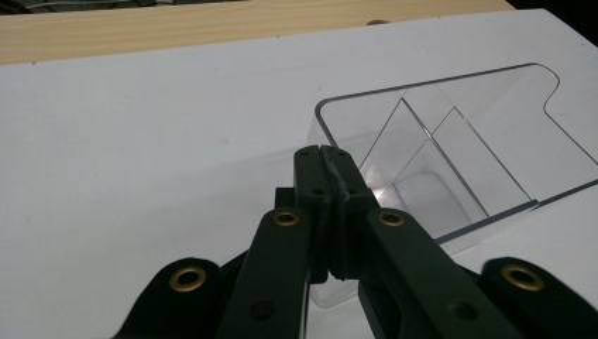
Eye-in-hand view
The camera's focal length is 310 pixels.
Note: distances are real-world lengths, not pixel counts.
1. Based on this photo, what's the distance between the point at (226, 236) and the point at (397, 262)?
Best guess: 14.1 cm.
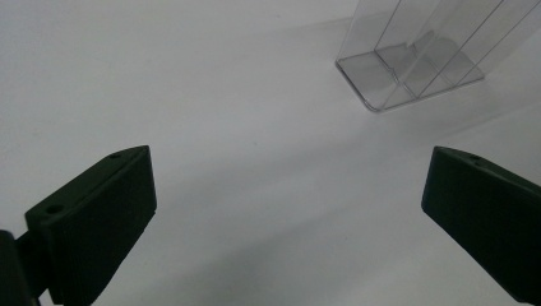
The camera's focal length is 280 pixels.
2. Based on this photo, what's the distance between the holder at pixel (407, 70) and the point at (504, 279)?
Best guess: 14.4 cm.
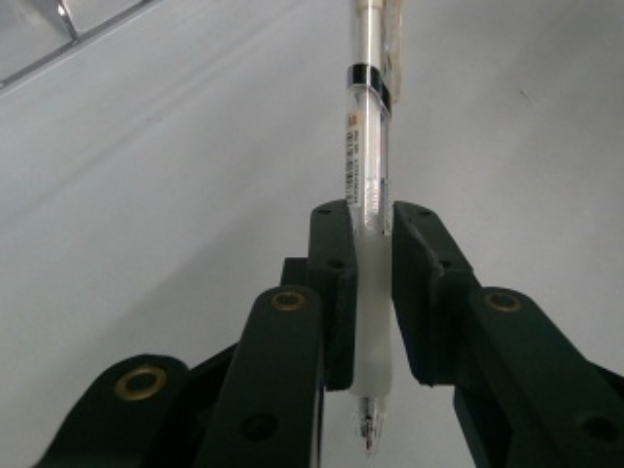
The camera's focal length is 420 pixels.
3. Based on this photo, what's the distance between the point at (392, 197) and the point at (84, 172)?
Best guess: 11.7 cm.
